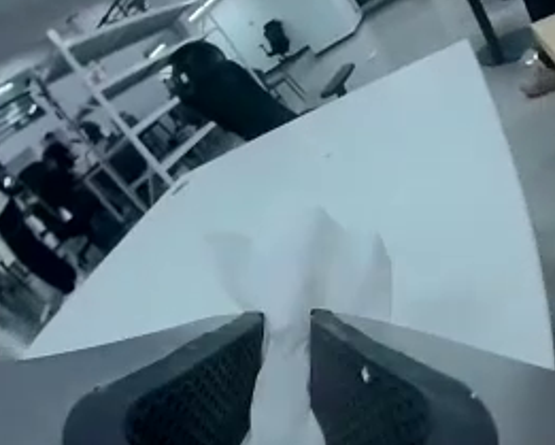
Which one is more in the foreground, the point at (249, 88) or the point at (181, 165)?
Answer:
The point at (249, 88).
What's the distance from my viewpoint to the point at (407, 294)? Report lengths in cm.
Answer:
About 18.5 cm from the camera.
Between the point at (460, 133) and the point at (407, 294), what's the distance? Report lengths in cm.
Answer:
roughly 16.4 cm
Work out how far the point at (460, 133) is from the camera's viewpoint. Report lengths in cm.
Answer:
Depth: 25.6 cm.
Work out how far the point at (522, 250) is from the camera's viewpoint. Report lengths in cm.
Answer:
Approximately 15.1 cm.
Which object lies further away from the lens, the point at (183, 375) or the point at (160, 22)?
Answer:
It would be the point at (160, 22).
